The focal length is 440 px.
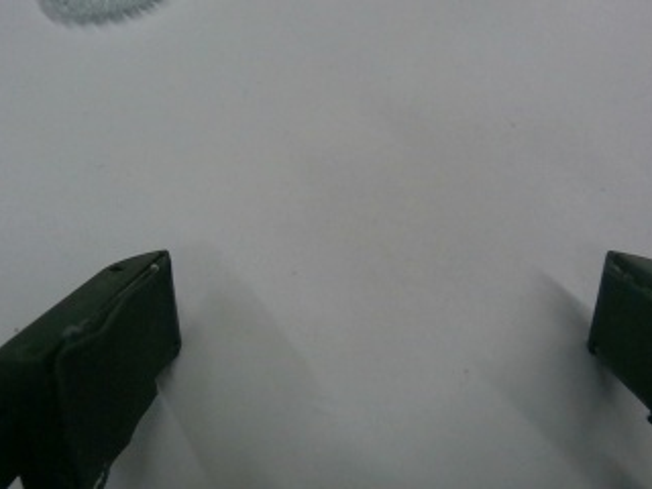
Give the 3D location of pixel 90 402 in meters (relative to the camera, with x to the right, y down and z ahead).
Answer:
(-0.032, 0.022, 0.062)

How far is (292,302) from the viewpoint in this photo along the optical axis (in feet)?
0.34

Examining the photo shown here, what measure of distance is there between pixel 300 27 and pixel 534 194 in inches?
3.63

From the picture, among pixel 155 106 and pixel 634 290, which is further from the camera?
pixel 155 106

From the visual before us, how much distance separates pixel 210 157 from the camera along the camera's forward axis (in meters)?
0.12

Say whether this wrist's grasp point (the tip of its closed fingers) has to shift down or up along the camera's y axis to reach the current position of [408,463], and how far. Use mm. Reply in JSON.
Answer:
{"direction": "down", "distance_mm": 37}

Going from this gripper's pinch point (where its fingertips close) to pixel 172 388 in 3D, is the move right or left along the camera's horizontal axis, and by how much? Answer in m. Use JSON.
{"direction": "left", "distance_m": 0.046}

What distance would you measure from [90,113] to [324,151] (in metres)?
0.07

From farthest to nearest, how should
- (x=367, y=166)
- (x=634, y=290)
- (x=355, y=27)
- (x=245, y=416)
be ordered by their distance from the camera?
(x=355, y=27), (x=367, y=166), (x=245, y=416), (x=634, y=290)

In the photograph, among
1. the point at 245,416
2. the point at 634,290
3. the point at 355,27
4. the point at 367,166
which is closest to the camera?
the point at 634,290

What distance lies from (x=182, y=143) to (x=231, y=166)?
16 mm

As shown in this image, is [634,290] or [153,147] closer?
[634,290]

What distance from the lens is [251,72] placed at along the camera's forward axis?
0.450 ft

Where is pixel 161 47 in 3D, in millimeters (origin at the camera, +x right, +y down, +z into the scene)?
(-52, -63, 143)

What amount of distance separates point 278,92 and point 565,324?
0.327ft

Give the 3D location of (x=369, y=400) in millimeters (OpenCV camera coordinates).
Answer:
(9, 33, 92)

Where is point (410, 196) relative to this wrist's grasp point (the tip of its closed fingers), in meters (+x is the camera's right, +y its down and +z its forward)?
(0.008, -0.019, 0.002)

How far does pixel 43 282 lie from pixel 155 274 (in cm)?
4.7

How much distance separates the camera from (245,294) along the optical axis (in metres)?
0.10

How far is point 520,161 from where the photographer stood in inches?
4.65

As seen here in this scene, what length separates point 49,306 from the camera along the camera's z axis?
0.10 m

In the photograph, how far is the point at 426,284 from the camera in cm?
10.3

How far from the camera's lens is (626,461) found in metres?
0.09

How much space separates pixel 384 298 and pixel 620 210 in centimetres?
6.6

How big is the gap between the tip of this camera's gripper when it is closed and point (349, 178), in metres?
0.03

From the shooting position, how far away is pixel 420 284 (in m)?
0.10

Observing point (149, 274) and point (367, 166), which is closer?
point (149, 274)
